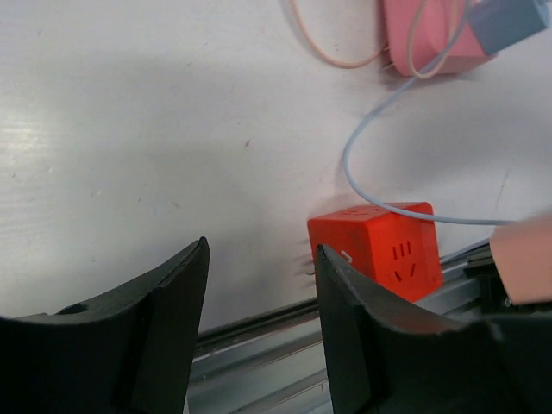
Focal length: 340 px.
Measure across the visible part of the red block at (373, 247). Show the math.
Real span ≈ 8.9 cm
Edges: (307, 228), (440, 267)
Apparent span = √((440 − 307)² + (267 − 228)²) = 139 px
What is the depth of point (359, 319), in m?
0.07
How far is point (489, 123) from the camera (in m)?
0.35
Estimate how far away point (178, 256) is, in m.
0.12
